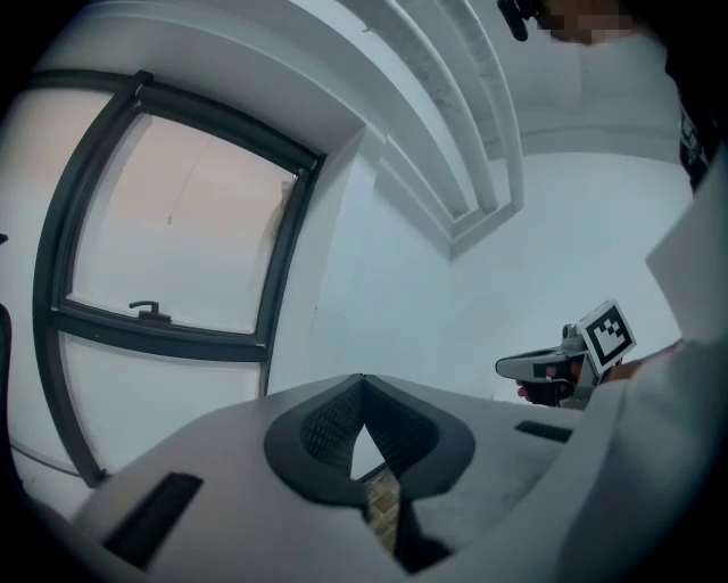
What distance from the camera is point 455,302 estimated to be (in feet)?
3.727

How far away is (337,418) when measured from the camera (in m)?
0.078

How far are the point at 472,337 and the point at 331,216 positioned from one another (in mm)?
1101

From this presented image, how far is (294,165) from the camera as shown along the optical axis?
2.022 ft

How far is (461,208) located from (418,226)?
648 mm

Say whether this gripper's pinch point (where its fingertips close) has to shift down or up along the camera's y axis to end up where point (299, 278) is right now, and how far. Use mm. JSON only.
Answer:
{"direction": "up", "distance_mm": 96}

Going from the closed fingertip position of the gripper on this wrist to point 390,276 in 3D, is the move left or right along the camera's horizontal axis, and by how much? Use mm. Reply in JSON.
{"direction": "right", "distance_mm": 110}

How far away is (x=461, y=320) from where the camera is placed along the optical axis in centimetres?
108.1

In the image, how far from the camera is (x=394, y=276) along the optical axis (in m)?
0.742

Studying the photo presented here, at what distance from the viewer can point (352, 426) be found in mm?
88

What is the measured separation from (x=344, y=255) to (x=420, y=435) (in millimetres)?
467

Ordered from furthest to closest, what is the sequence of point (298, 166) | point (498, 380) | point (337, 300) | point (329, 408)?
1. point (498, 380)
2. point (298, 166)
3. point (337, 300)
4. point (329, 408)

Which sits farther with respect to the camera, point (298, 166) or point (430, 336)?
point (430, 336)

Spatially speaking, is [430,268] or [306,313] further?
[430,268]

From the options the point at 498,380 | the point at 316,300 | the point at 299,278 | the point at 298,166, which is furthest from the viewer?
the point at 498,380

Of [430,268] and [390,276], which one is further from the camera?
[430,268]

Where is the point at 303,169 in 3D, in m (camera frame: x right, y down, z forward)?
(-0.263, -0.537, 0.641)

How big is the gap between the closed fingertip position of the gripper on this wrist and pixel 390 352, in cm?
71.7

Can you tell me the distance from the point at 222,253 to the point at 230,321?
0.261m

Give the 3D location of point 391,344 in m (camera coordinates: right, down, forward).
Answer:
(0.133, 0.248, 0.775)

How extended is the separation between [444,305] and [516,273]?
54.2cm

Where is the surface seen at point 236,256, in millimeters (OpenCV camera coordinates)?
(-481, -131, 559)

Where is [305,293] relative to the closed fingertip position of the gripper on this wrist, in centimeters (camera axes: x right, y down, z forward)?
(-18.0, -4.8, 38.7)

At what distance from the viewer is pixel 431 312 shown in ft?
3.438

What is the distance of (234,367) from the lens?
567 millimetres

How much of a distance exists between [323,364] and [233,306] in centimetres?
42.5

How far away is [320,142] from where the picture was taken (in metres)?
0.602
